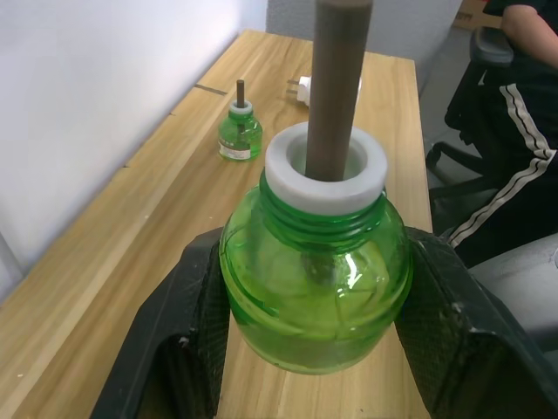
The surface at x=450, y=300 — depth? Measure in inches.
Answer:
2.4
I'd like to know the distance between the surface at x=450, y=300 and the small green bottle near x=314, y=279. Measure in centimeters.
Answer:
2.5
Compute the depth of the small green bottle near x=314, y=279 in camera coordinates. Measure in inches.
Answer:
2.6
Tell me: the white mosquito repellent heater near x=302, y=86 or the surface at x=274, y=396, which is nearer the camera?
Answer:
surface at x=274, y=396
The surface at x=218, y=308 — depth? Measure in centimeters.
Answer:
7.1
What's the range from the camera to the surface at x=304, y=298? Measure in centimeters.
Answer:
6.7
